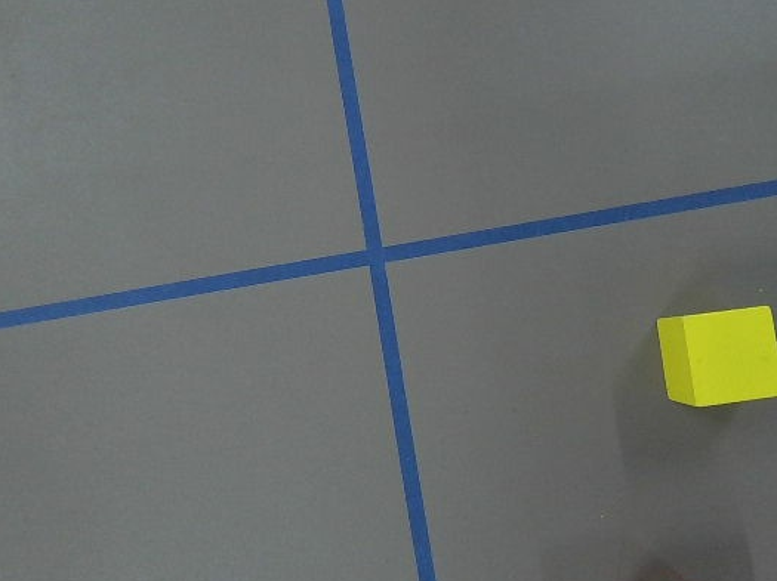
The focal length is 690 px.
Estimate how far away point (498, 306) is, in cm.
42.6
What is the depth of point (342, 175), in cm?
43.6
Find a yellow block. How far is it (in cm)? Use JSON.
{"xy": [722, 355], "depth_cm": 37.2}
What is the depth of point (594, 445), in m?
0.42
